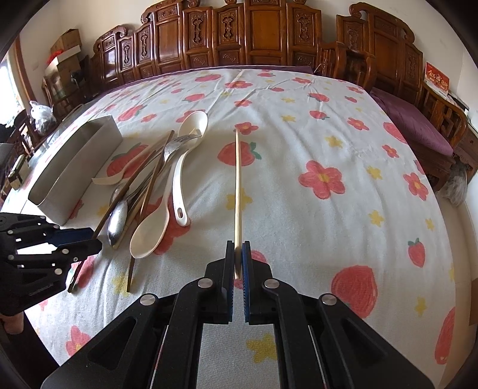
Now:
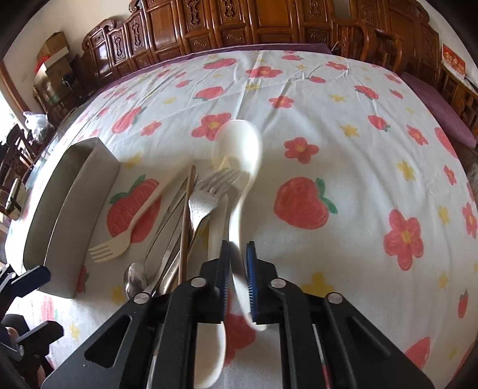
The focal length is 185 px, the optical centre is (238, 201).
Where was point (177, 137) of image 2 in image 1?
[166, 122]
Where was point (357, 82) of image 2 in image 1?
[314, 91]
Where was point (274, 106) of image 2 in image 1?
[236, 105]
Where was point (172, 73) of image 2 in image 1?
[170, 82]
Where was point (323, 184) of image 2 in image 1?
[254, 145]
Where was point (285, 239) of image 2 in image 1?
[221, 170]
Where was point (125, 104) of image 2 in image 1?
[129, 102]
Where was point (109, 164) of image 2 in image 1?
[116, 135]
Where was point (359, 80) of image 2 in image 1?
[316, 89]
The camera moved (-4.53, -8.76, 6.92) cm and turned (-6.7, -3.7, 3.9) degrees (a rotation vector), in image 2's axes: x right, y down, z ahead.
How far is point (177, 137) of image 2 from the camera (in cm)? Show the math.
Match in image 1: (166, 122)
Lens distortion: too large to triangulate
Depth by eye ≈ 21.7 cm
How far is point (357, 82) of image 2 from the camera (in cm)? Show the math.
Match in image 1: (314, 91)
Lens distortion: too large to triangulate
Depth by eye ≈ 23.9 cm
